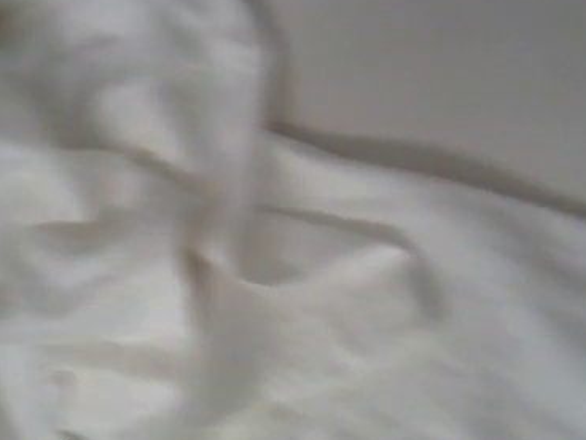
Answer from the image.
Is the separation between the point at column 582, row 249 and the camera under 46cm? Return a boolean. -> true
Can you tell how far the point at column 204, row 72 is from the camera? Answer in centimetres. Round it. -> 29cm
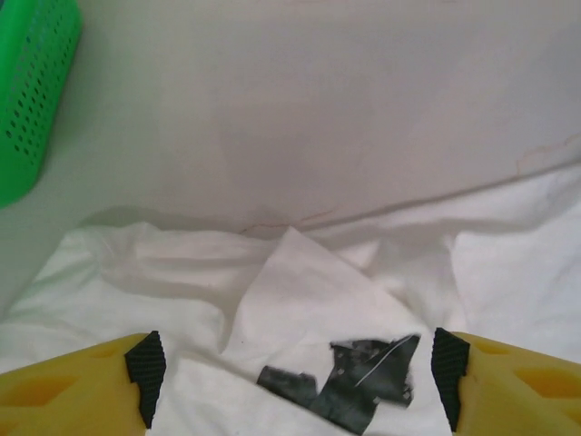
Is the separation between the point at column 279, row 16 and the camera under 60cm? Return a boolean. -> true
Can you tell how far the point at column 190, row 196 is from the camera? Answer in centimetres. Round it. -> 27cm
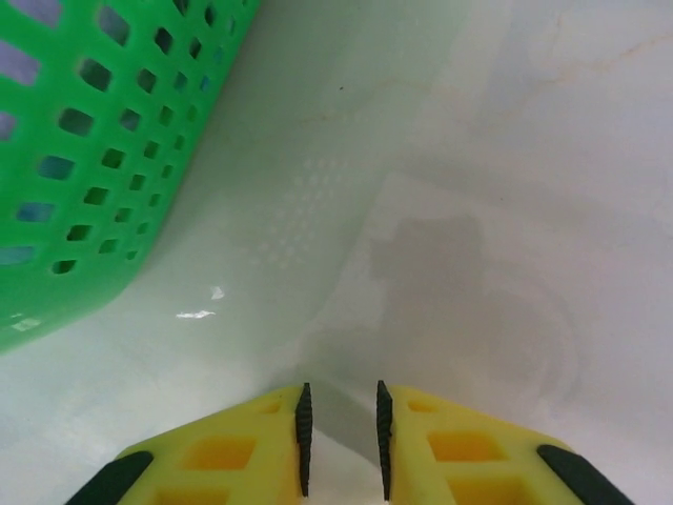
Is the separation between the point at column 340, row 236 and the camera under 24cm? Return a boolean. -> true
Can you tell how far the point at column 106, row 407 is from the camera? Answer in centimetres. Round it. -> 12cm
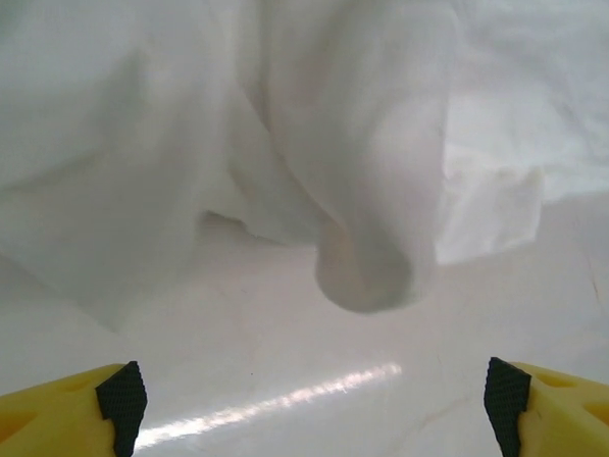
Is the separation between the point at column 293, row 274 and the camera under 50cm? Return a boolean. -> true
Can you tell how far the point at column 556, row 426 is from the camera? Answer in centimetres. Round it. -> 7cm
